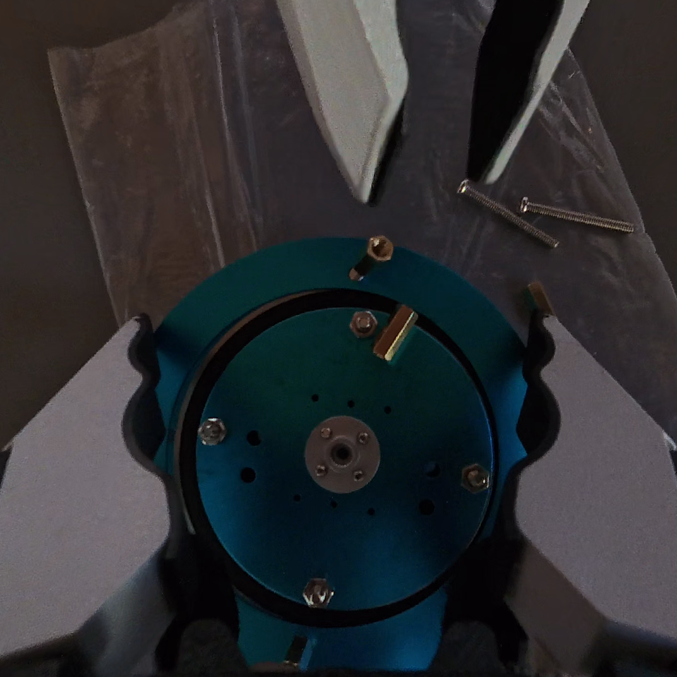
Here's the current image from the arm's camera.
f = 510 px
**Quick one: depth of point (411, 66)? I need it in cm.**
Close to 18.0 centimetres.

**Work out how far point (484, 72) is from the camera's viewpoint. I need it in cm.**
About 10.4 centimetres.

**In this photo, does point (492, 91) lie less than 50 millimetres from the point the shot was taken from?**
No.

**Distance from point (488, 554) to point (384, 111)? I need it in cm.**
approx 10.9 centimetres

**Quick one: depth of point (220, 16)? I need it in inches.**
Maybe 7.4 inches.

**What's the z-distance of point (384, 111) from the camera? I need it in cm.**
Roughly 9.0 centimetres.

